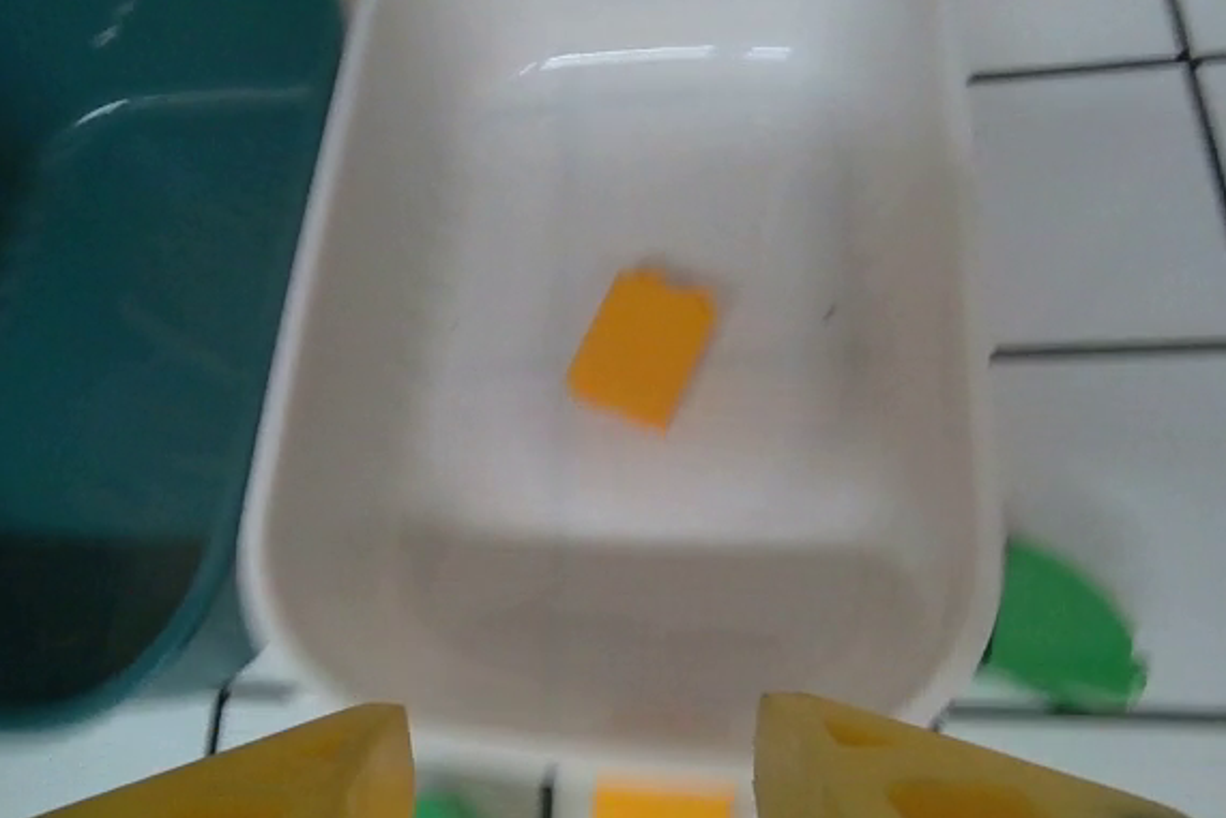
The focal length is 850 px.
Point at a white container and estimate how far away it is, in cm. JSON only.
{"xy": [391, 230], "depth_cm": 25.7}
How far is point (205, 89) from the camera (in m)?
0.31
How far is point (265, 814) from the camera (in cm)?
6.9
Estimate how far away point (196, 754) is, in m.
0.24
